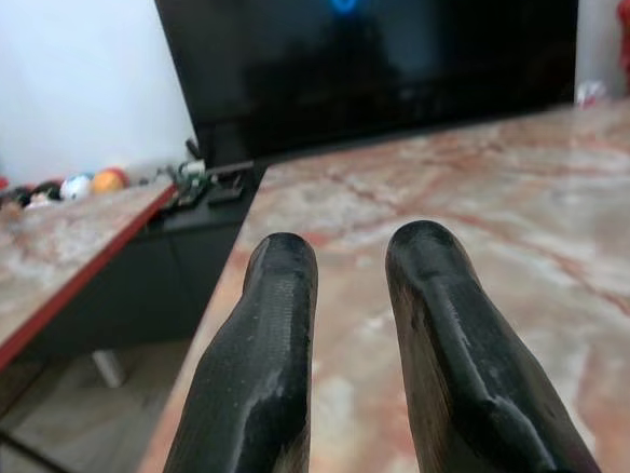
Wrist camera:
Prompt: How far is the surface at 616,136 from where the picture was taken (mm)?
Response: 594

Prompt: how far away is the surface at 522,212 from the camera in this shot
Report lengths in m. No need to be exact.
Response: 0.45

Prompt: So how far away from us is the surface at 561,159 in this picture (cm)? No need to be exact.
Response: 56

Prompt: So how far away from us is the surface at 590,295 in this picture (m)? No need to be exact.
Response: 0.31

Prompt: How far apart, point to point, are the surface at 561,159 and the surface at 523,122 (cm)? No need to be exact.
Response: 23

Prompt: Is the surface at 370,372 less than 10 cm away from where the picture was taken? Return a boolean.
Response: False

